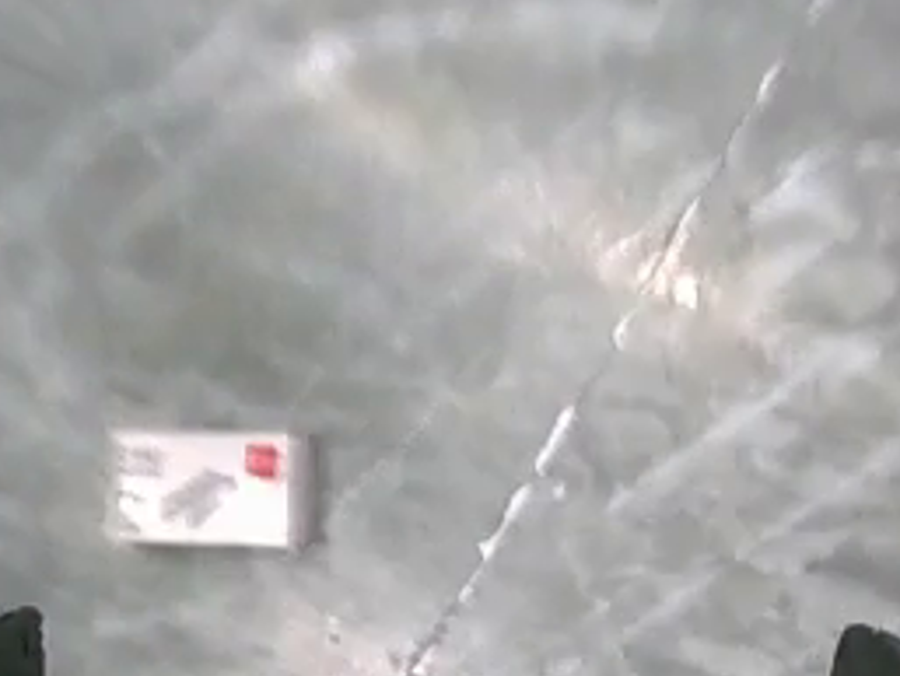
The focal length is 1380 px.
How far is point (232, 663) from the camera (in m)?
0.382
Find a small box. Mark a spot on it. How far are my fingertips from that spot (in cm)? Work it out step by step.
Where the fingertips would meet: pixel (431, 654), depth ≈ 14.9 cm
Small box: pixel (187, 488), depth ≈ 37.3 cm
Forward = object depth - fingertip depth = 37.3 - 14.9 = 22.4 cm
Right of the fingertips ≈ -7.4 cm
Down from the fingertips ≈ -1.7 cm
Straight-line distance = sqrt(forward^2 + right^2 + down^2) = sqrt(22.4^2 + (-7.4)^2 + (-1.7)^2) = 23.7 cm
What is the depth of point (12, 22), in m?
0.411
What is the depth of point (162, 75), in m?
0.397
